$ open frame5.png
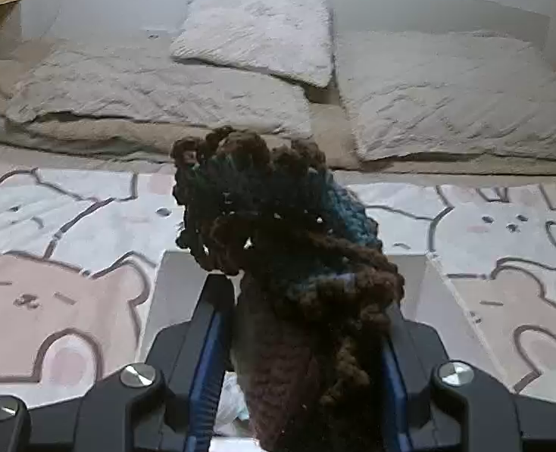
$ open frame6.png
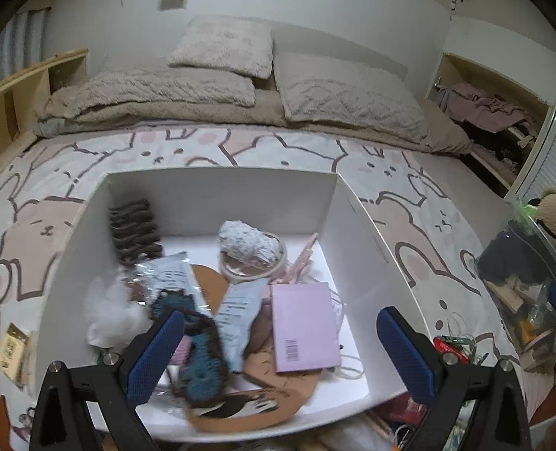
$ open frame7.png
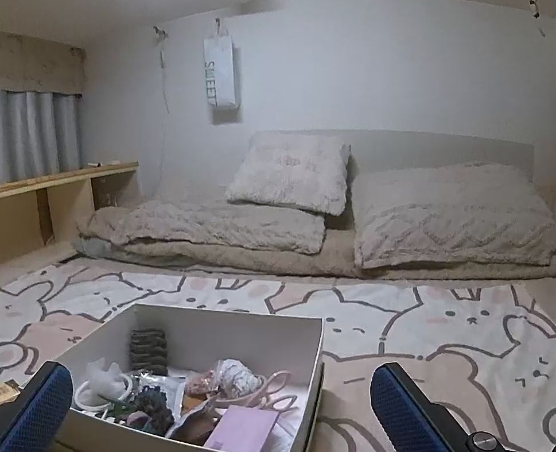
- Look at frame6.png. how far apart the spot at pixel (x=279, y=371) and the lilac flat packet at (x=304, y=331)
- 5 centimetres
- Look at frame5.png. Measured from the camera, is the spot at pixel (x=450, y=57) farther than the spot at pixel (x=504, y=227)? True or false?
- true
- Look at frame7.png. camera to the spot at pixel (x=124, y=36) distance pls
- 139 centimetres
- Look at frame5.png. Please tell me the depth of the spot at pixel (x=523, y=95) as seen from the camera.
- 107 centimetres
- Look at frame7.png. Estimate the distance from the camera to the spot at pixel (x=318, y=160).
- 118 centimetres
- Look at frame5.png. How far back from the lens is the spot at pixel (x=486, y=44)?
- 118 centimetres
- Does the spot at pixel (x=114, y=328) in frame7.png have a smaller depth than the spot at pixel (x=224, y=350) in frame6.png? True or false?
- false
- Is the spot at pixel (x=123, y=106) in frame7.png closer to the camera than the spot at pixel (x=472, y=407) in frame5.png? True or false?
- false
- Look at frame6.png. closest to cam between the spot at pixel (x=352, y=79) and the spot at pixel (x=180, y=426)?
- the spot at pixel (x=180, y=426)
